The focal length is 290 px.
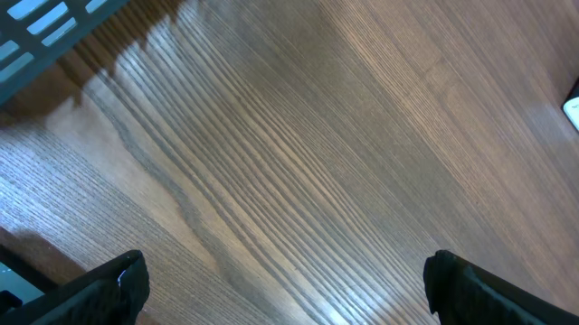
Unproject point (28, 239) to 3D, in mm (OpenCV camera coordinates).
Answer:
(-205, 60, 227)

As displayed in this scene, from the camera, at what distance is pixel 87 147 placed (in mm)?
242

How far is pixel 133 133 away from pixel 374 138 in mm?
245

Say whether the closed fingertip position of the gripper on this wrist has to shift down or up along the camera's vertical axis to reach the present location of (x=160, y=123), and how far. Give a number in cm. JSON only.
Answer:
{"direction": "up", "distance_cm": 6.9}

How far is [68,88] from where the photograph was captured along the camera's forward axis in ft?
0.784

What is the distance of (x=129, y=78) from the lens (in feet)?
0.834

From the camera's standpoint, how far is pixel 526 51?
426 mm

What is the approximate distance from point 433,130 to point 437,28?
0.133 meters

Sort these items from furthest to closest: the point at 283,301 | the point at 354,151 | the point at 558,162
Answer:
the point at 558,162 → the point at 354,151 → the point at 283,301

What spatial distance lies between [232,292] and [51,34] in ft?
0.802

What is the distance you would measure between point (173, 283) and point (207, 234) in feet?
0.167

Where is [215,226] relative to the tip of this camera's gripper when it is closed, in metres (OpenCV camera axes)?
(-0.068, 0.025, 0.178)

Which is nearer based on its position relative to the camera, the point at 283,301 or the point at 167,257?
the point at 167,257

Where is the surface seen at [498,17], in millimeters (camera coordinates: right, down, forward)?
(295, -206, 410)

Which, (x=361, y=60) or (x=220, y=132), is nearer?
(x=220, y=132)

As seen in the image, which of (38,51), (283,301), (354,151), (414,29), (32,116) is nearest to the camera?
(38,51)

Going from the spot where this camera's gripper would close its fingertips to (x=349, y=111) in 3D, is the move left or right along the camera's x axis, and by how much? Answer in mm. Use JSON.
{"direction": "right", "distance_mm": 67}

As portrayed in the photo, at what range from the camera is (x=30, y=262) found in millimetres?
227

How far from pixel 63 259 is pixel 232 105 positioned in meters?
0.190

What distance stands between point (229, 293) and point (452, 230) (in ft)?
0.919

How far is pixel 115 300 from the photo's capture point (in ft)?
0.262

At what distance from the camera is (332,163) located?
1.034 ft

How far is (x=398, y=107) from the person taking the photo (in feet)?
1.138

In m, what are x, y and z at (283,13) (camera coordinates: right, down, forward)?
(-0.007, -0.156, 0.304)

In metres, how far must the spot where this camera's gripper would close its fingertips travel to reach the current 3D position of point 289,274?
0.215

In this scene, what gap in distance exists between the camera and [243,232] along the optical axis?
28.1cm
